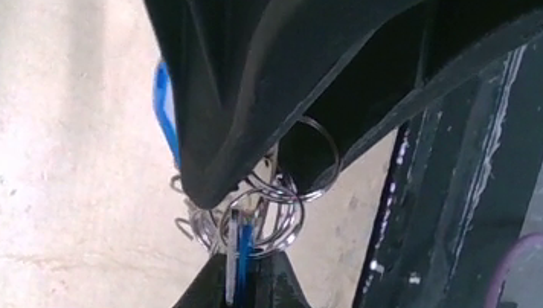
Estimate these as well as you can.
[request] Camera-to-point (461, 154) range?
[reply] 0.411 m
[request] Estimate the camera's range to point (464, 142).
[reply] 0.410 m
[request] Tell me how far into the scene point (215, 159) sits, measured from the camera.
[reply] 0.135 m
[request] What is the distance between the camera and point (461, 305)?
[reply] 0.446 m
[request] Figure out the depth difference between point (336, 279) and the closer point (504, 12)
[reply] 0.308 m
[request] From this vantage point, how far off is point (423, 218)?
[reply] 0.416 m
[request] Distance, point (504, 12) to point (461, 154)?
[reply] 0.322 m
